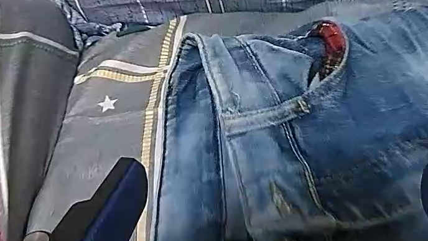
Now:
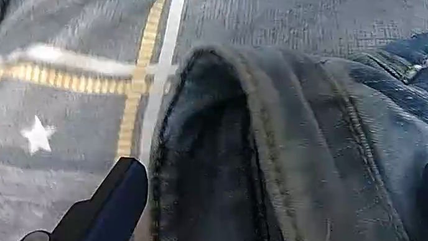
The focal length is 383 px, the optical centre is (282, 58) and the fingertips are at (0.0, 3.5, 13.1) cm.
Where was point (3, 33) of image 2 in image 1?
[81, 65]
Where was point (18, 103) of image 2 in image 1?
[96, 89]
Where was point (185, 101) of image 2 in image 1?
[179, 68]
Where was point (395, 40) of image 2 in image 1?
[294, 30]
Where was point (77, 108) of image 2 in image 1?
[127, 89]
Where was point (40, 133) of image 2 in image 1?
[109, 102]
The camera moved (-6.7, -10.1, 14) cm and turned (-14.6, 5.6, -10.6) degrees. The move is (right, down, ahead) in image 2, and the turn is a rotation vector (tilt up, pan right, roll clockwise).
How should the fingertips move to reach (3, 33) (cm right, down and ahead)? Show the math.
Same point in image 1: (81, 65)
Lens distortion: large, but it mostly cancels out here
Corrected for the turn = (81, 65) rotated by (14.6, -5.6, 10.6) degrees = (32, -82)
Shift in y = -82 − 33 = -115 px
Pixels from centre = -82 − 58 = -140 px
Depth = (focal length × move down − pixels from centre × move ahead) ÷ shift = (383 × (-10.1) − (-140) × 14) ÷ (-115) = (-3868.3 − (-1960)) ÷ (-115) = -1908.3 ÷ (-115) = 16.6 cm
Right of the camera ≈ -15.0 cm
Down from the camera ≈ -1.3 cm
Offset = (right, down, depth) − fingertips = (-15.0, -1.3, 16.6) − (0.0, 3.5, 13.1) = (-15.0, -4.8, 3.5) cm
Between the fingers? no
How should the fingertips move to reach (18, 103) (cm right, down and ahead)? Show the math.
Same point in image 1: (96, 89)
Lens distortion: large, but it mostly cancels out here
Corrected for the turn = (96, 89) rotated by (14.6, -5.6, 10.6) degrees = (49, -52)
Shift in y = -52 − 103 = -155 px
Pixels from centre = -52 − 58 = -110 px
Depth = (focal length × move down − pixels from centre × move ahead) ÷ shift = (383 × (-10.1) − (-110) × 14) ÷ (-155) = (-3868.3 − (-1540)) ÷ (-155) = -2328.3 ÷ (-155) = 15.0 cm
Right of the camera ≈ -12.6 cm
Down from the camera ≈ 2.1 cm
Offset = (right, down, depth) − fingertips = (-12.6, 2.1, 15.0) − (0.0, 3.5, 13.1) = (-12.6, -1.4, 1.9) cm
Between the fingers? no
